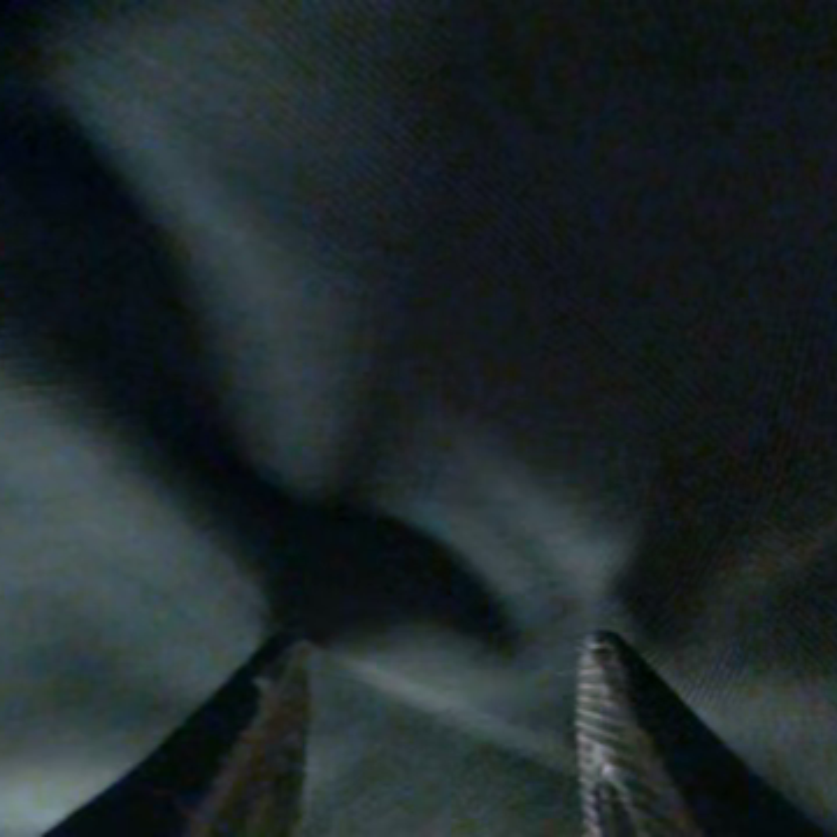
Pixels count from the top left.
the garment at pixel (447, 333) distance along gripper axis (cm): 4.0
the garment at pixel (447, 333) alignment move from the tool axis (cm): 0.0 to the right, 3.4 up
